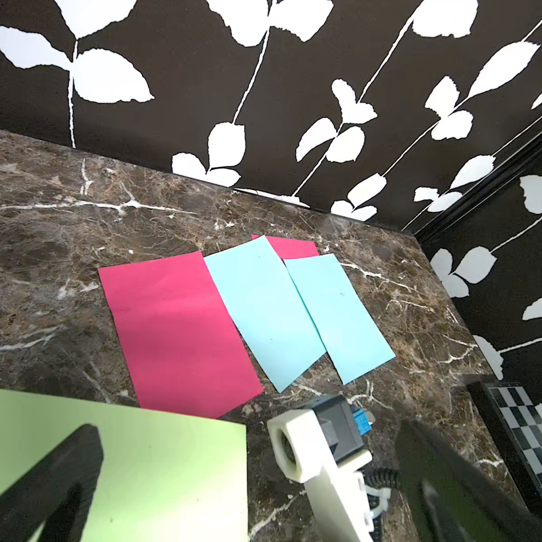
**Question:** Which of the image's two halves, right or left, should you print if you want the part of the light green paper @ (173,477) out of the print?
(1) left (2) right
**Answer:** (2) right

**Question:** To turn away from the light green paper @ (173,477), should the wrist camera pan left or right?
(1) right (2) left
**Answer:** (1) right

